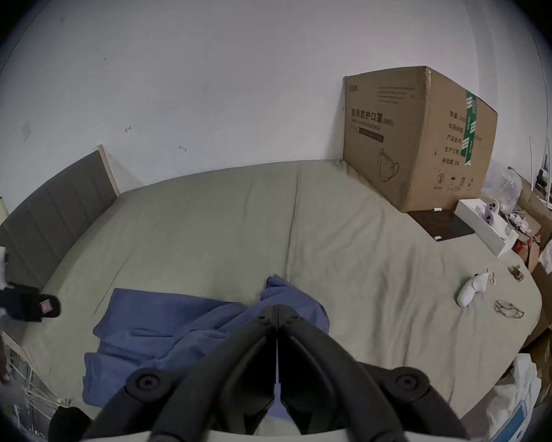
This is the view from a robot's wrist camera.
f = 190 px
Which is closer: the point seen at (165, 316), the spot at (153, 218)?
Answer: point seen at (165, 316)
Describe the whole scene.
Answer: A black gripper reaches over a bed-like surface covered in a greenish-beige sheet, with a rumpled blue cloth lying in front of it. A large cardboard box stands at the back right, near a small white box and assorted clutter. A grey padded panel is on the left, and a plain pale wall is behind.
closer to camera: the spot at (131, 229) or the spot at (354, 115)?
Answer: spot at (131, 229)
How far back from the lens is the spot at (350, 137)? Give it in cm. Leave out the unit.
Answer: 88.8
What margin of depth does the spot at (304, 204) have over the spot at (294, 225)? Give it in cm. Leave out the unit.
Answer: 8.7
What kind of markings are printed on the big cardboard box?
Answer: Chinese characters and a mask drawing
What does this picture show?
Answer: It shows a black robot gripper over a sheet-covered surface with a crumpled blue cloth and a large cardboard box on it.
